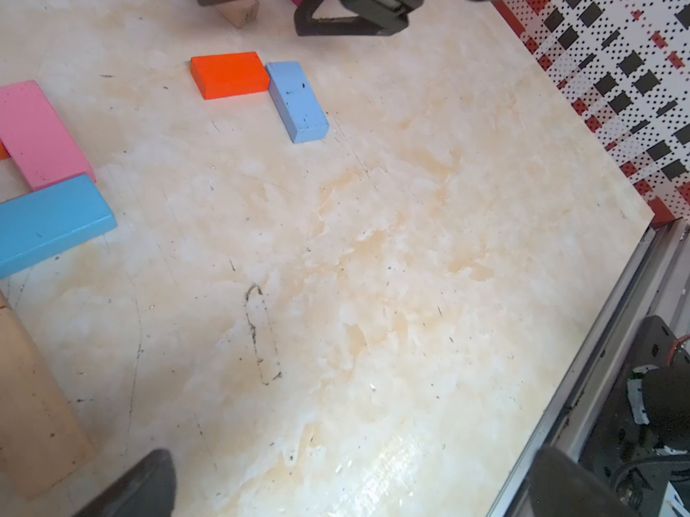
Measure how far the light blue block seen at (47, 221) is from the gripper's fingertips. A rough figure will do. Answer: around 19 centimetres
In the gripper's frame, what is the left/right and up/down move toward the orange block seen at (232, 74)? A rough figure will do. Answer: left 9 centimetres, up 8 centimetres
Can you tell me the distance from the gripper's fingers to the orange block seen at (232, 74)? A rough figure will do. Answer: around 26 centimetres
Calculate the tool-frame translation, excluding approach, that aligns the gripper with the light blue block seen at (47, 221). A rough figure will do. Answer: left 15 centimetres, up 2 centimetres
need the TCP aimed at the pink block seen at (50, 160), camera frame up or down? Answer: up
